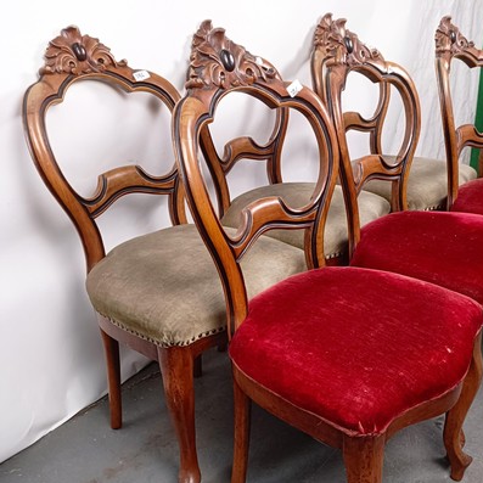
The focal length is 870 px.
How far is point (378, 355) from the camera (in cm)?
167.1
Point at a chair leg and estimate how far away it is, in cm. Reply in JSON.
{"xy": [181, 413], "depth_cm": 191.6}
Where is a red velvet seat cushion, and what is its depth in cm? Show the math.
Location: (355, 343)
Edges: (229, 348), (472, 343)
Size in the image = sqrt((472 - 229)^2 + (348 - 343)^2) = 243 px
Actual size ≈ 48.0 cm
Depth = focal length * actual size / size in the image = 870 * 48.0 / 243 = 171.9 cm
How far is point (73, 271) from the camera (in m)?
2.230
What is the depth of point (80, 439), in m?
2.244
